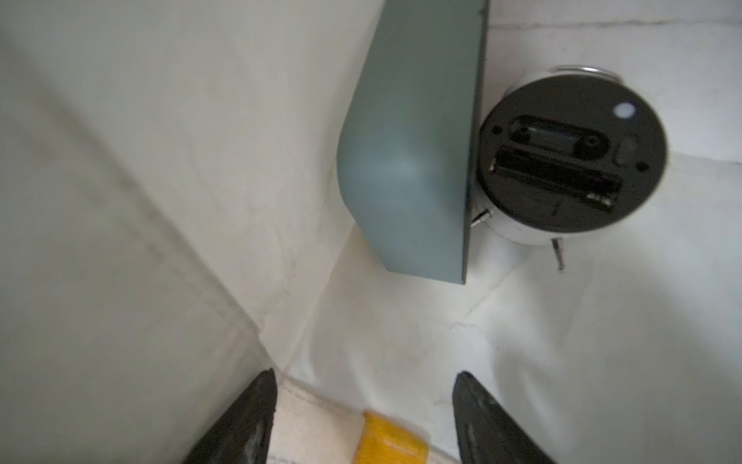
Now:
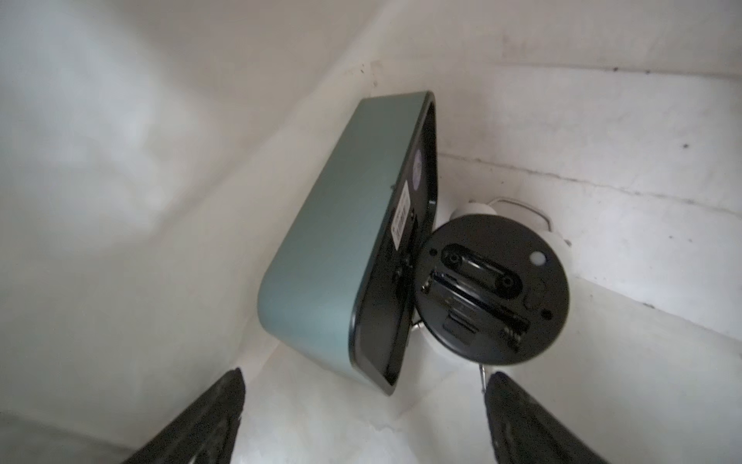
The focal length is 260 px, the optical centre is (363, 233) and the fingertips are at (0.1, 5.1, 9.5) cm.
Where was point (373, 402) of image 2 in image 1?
[440, 303]
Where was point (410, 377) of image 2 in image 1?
[476, 274]
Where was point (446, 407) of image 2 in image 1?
[517, 297]
